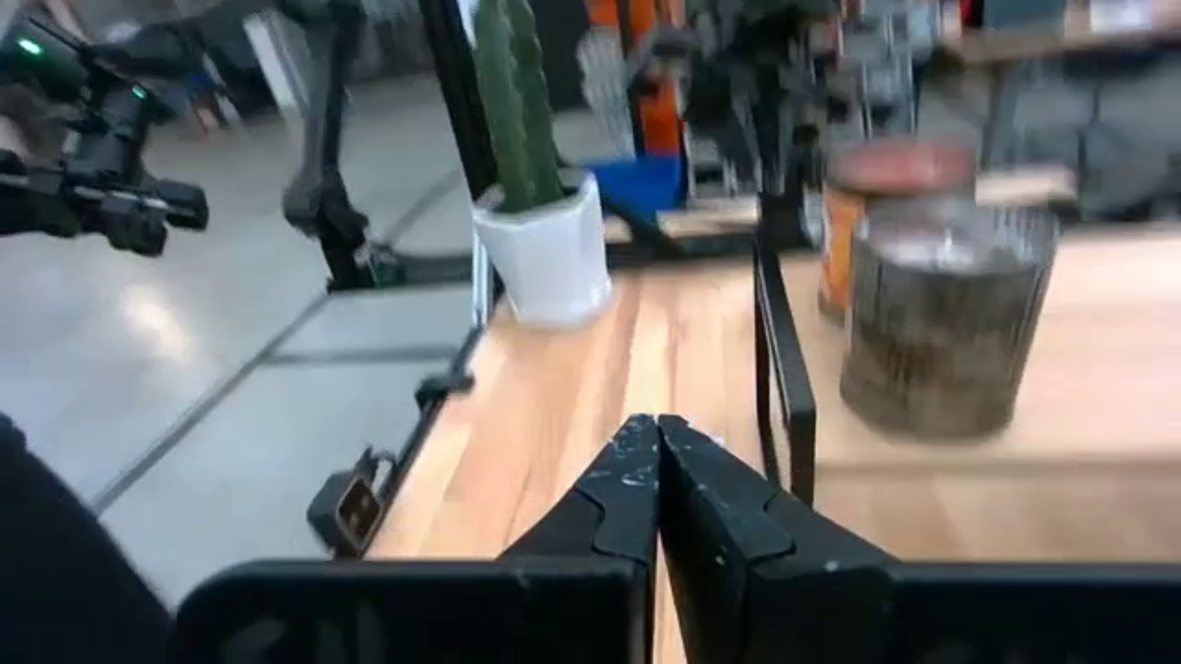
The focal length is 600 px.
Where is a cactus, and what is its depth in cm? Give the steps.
Location: (510, 74)
Endpoints: (483, 108), (547, 98)
Span in pixels = sqrt((547 - 483)^2 + (108 - 98)^2) = 65 px
True span ≈ 6.6 cm
Distance = focal length * true span / span in pixels = 600 * 6.6 / 65 = 60.9 cm
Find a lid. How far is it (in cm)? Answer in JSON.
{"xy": [895, 166], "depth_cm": 34.9}
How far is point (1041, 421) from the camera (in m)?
0.267
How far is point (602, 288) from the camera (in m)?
0.705
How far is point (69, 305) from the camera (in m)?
3.559
